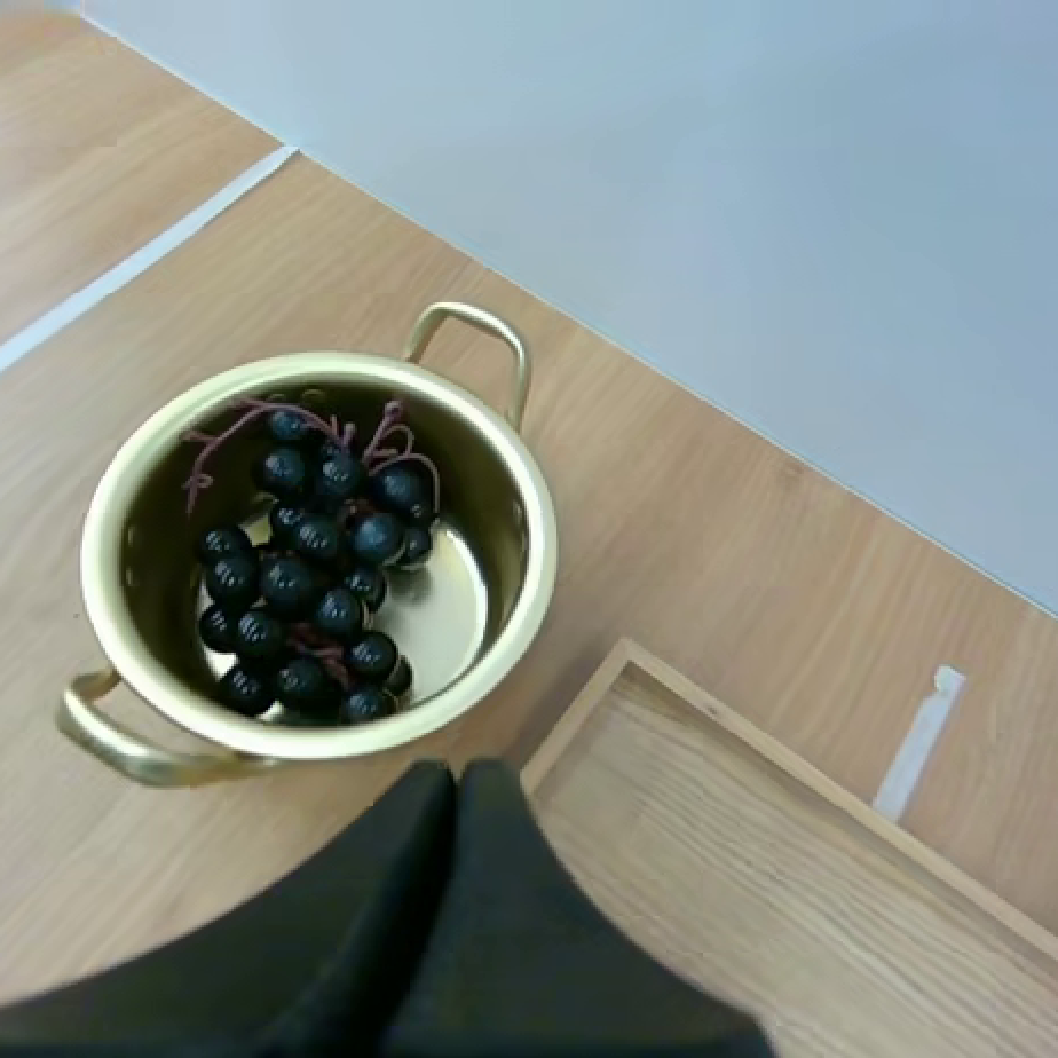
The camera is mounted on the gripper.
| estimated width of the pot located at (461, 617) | 16.4 cm. |
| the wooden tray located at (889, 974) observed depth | 33.2 cm. |
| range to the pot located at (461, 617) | 35.7 cm. |
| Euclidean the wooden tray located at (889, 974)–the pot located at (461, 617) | 21.3 cm. |
